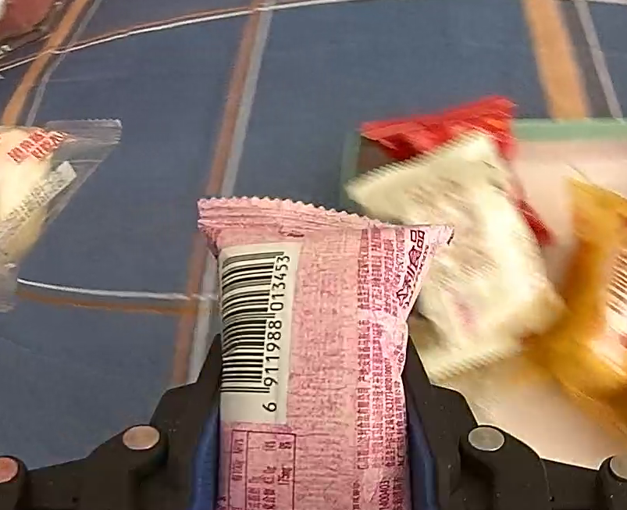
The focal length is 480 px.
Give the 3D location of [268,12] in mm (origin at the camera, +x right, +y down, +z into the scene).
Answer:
(-34, -184, 331)

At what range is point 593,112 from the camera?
0.807 feet

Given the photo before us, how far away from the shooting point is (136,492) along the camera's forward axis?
2.63 inches

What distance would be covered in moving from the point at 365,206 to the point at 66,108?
0.278 metres

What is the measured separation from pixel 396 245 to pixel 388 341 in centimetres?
2.2

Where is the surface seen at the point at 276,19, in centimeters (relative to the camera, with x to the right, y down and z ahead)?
(-2.7, -17.4, 32.5)

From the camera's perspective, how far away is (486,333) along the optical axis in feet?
0.568

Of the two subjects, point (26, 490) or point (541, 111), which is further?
point (541, 111)

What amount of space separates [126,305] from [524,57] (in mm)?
287

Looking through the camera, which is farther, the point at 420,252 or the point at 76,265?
the point at 76,265

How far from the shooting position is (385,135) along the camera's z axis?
21.6cm

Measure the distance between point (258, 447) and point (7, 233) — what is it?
11.3 cm

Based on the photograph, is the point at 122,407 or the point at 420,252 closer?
the point at 420,252

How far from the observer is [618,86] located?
0.249m

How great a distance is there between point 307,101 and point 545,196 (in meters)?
0.153

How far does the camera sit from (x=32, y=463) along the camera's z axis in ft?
0.728

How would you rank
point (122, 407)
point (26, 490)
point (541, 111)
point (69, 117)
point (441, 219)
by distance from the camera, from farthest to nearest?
point (69, 117) > point (541, 111) > point (122, 407) > point (441, 219) > point (26, 490)

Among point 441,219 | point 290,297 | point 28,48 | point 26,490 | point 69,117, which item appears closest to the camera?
point 26,490

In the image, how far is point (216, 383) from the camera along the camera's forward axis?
9.4 centimetres

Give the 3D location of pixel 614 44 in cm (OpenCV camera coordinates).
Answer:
(21.0, -14.1, 26.0)

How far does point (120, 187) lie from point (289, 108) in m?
0.119

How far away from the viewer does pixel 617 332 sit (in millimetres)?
155

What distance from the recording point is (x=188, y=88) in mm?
312
